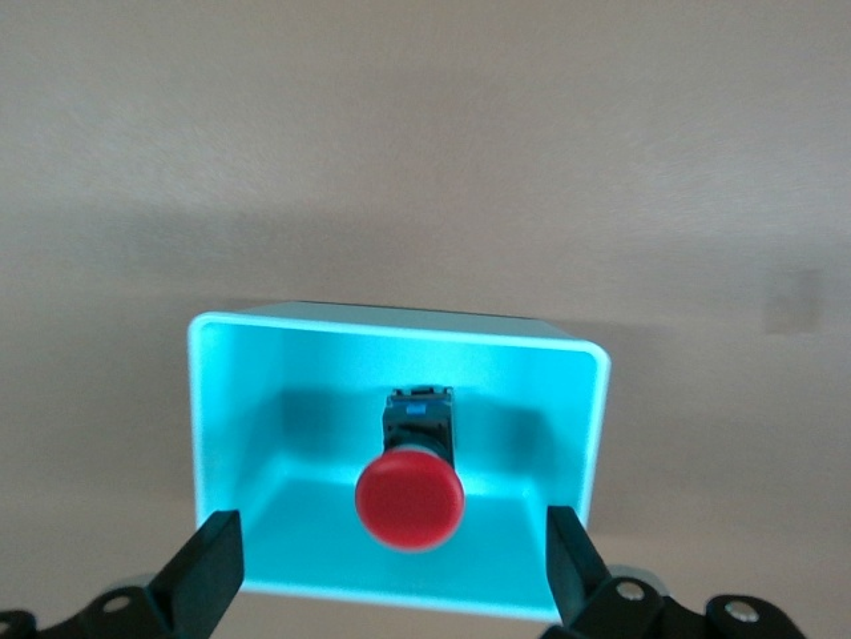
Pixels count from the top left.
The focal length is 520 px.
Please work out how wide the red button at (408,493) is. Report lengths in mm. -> Just about 38 millimetres.
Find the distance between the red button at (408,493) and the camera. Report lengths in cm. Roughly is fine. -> The camera is 18 centimetres from the red button at (408,493).
